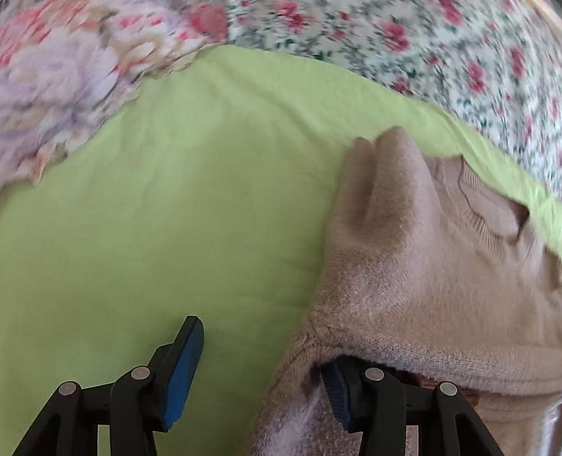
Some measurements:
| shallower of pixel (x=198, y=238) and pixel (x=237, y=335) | Pixel (x=237, y=335) |
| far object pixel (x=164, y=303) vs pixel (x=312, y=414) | Pixel (x=164, y=303) |
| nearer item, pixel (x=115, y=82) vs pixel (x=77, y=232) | Pixel (x=77, y=232) |
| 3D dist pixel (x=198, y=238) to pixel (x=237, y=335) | 6.1 centimeters |
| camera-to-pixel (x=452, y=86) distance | 29.1 centimeters |
